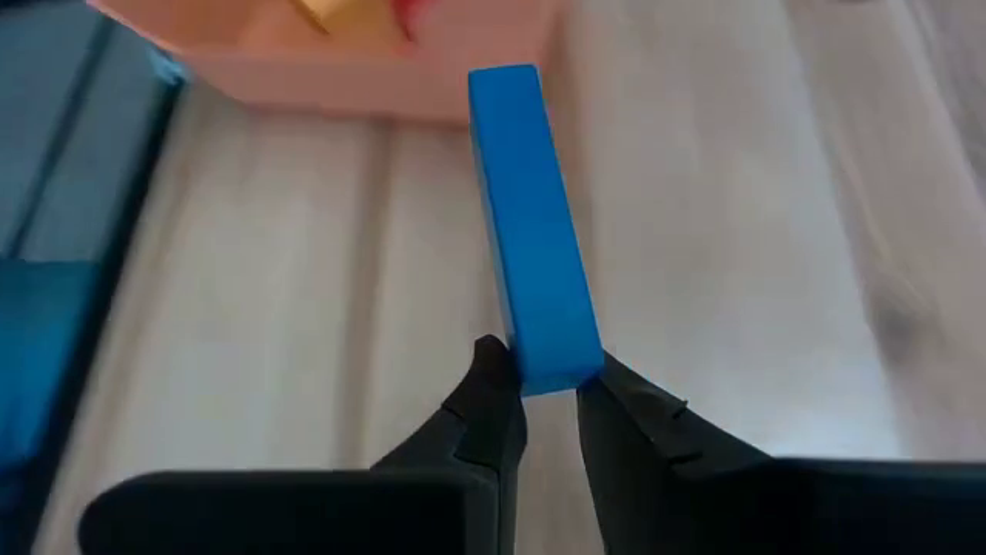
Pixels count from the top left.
**Question:** length the blue bar block please
Use cm.
**Answer:** Around 6.2 centimetres

**Question:** What's the blue bar block's width in cm?
**Answer:** Around 1.5 centimetres

**Question:** Let me know the depth of the salmon tray. Use cm.
**Answer:** Around 19.5 centimetres

